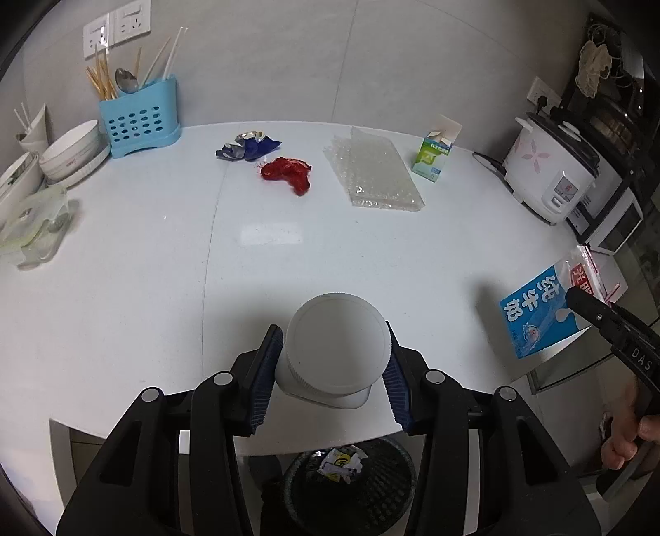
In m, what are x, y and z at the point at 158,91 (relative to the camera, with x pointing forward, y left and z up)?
(0.278, 0.290, 0.307)

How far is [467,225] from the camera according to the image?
36.0cm

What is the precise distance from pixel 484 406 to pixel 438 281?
0.232m

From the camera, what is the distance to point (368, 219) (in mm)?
319

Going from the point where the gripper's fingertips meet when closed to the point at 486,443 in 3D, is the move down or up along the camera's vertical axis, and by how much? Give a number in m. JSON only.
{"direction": "down", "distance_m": 0.019}

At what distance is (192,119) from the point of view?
0.407 meters

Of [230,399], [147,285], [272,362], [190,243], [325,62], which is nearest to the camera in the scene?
[230,399]

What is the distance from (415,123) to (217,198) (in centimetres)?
48.0

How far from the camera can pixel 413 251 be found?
0.988 ft

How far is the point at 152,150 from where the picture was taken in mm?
359

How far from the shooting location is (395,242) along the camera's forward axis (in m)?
0.304

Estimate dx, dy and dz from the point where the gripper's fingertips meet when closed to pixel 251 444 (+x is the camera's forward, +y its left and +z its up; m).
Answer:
(0.026, 0.059, -0.100)

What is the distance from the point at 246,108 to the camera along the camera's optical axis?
1.378 feet

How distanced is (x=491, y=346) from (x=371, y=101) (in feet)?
1.659

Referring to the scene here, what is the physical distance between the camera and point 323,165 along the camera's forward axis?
14.89 inches

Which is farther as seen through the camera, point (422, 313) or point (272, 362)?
point (422, 313)

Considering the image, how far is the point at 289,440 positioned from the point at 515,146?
724 mm

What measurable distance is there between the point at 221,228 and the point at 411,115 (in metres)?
0.493

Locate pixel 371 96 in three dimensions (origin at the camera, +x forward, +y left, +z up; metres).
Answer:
(0.441, -0.093, 0.371)

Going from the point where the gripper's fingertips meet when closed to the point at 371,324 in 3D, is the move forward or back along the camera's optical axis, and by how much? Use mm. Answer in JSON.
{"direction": "back", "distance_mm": 42}

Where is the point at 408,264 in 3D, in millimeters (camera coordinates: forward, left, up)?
(286, -94, 7)

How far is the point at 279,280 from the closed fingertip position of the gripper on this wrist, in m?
0.128

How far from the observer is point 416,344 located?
229 millimetres

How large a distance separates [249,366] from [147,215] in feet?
0.979

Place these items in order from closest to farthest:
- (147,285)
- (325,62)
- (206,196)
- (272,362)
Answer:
(272,362) → (147,285) → (206,196) → (325,62)

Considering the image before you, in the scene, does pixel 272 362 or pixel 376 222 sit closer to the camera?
pixel 272 362

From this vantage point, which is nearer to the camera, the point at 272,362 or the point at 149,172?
the point at 272,362
